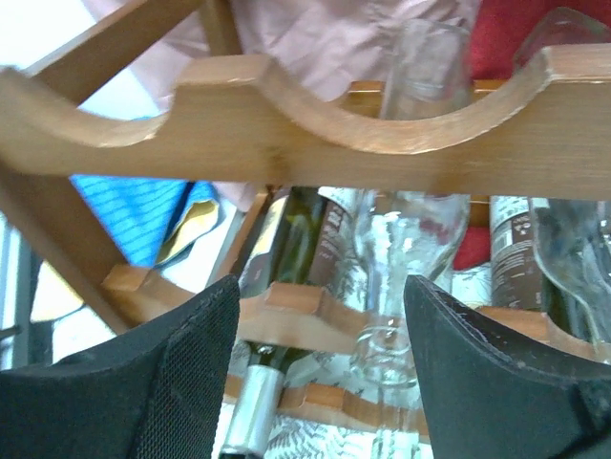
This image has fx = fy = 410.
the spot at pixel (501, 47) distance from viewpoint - 0.291 metres
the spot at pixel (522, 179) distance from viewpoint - 0.109 metres
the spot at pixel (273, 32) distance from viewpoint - 0.346 metres
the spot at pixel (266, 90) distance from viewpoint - 0.111 metres
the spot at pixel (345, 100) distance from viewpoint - 0.332 metres
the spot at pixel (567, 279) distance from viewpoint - 0.182 metres
